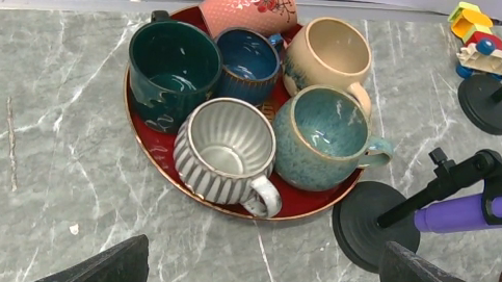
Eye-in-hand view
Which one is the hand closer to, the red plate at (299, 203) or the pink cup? red plate
